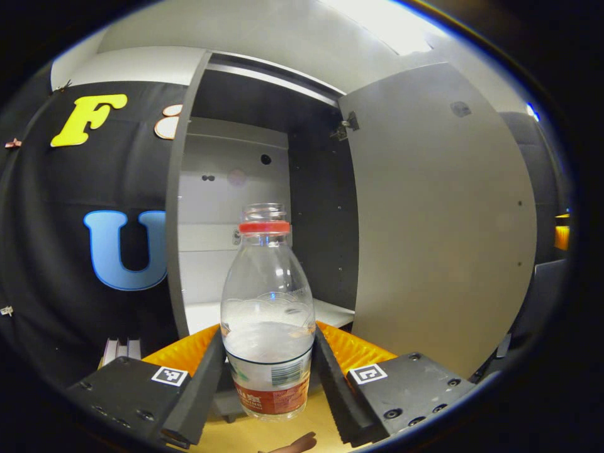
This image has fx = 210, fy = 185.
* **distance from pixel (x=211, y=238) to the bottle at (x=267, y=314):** 453 millimetres
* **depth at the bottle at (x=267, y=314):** 101 millimetres
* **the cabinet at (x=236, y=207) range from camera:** 549 millimetres
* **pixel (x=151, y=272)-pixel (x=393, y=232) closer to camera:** pixel (x=393, y=232)
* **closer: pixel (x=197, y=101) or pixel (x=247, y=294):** pixel (x=247, y=294)
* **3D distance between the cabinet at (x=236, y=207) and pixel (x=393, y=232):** 416 millimetres
